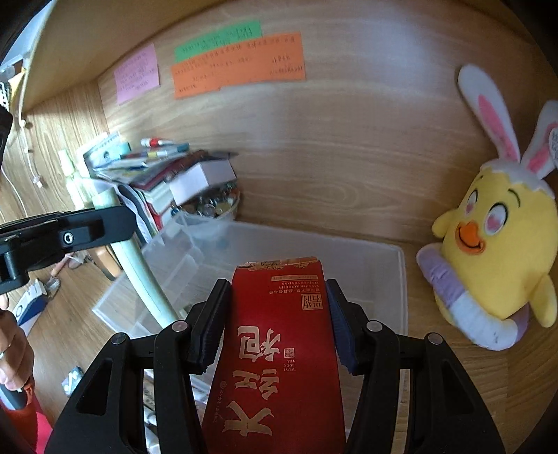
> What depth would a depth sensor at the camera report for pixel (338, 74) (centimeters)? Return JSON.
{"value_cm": 18.6}
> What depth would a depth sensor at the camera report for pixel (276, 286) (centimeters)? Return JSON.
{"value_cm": 11.5}
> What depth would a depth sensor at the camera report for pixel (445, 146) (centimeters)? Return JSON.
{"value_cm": 18.0}
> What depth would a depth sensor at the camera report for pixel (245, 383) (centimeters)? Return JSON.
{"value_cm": 7.0}
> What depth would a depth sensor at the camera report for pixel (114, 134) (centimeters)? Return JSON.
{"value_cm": 34.7}
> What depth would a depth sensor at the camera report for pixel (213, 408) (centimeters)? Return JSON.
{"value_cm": 6.0}
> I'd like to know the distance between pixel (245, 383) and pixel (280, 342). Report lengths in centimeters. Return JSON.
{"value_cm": 2.5}
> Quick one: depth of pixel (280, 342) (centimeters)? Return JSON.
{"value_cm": 8.8}
